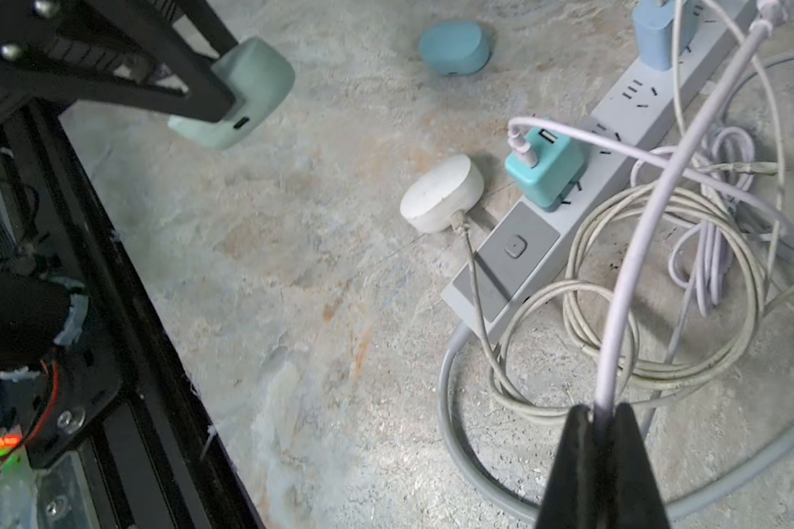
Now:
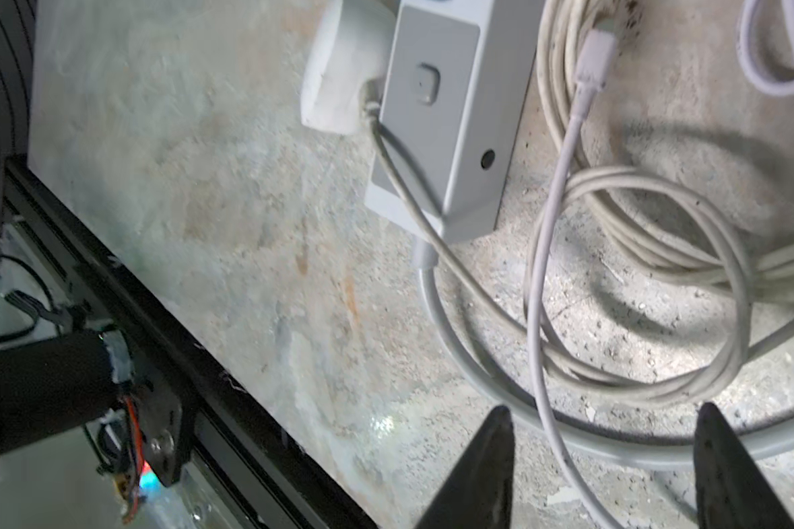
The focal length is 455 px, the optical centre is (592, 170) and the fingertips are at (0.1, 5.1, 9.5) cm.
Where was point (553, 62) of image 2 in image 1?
[582, 240]
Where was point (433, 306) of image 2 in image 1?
[444, 380]
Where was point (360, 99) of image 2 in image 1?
[453, 219]
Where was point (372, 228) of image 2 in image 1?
[408, 309]
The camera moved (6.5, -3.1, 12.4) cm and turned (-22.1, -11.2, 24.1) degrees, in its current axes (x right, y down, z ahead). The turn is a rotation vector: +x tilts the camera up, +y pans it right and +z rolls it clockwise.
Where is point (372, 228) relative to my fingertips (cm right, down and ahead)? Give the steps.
Same point in image 1: (408, 309)
Lens distortion: small
Corrected for the turn = (408, 309) rotated by (22.1, 11.2, -24.1) degrees = (541, 170)
Disparity in x = 541 − 372 = 169 px
Pixels from centre = 541 − 592 = -51 px
Depth = (focal length × move right − pixels from centre × move ahead) / disparity = (455 × 6.5 − (-51) × 12.4) / 169 = (2957.5 − (-632.4)) / 169 = 3589.9 / 169 = 21.2 cm
Right of the camera ≈ -10.3 cm
Down from the camera ≈ 2.5 cm
From the fingertips = (right, down, depth) − fingertips = (-10.3, 2.5, 21.2) − (0.1, 5.1, 9.5) = (-10.4, -2.6, 11.7) cm
Would the fingertips close on that exact spot? no
